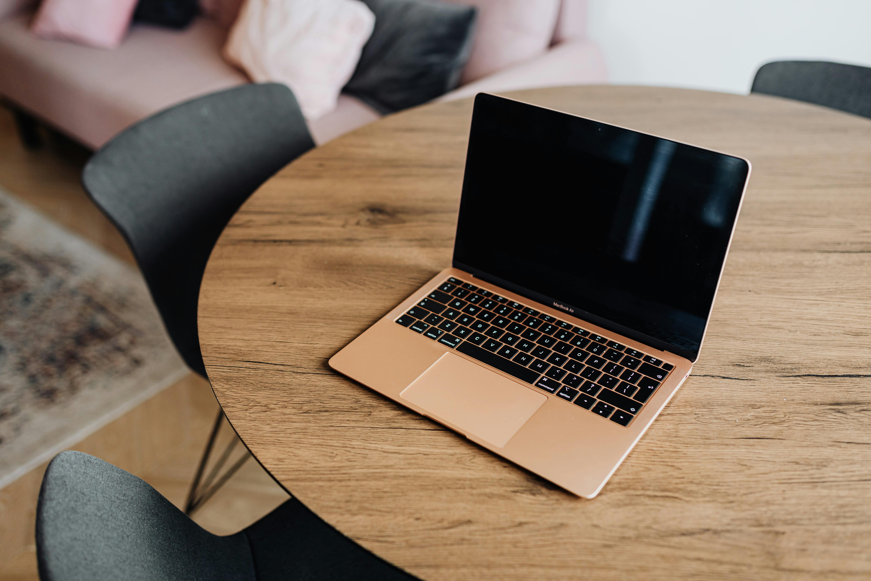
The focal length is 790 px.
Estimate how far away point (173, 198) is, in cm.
115.2
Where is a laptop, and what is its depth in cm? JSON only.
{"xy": [563, 292], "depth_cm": 84.3}
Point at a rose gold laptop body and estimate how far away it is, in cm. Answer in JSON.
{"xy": [503, 395], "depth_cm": 75.9}
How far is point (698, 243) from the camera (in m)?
0.758
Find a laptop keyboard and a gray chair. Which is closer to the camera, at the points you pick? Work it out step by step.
Laptop keyboard: pixel (539, 350), depth ≈ 80.3 cm
Gray chair: pixel (193, 201), depth ≈ 118.0 cm
Depths: 80.3 < 118.0
Answer: laptop keyboard
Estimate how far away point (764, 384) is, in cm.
78.1
